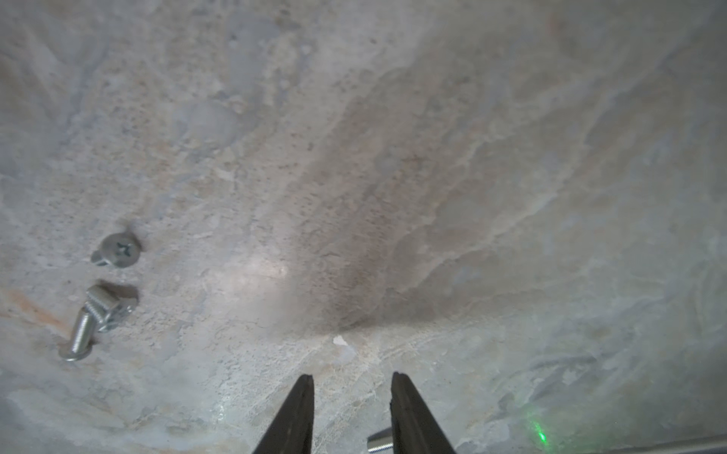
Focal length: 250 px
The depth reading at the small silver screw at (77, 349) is 108 millimetres.
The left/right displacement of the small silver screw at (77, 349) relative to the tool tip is 118 millimetres to the left.
